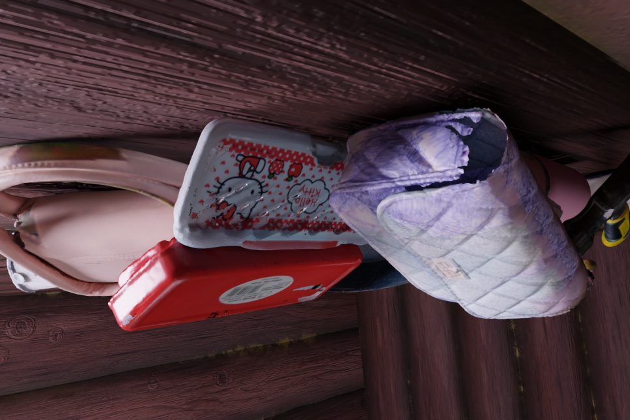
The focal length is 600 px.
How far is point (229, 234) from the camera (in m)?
0.40
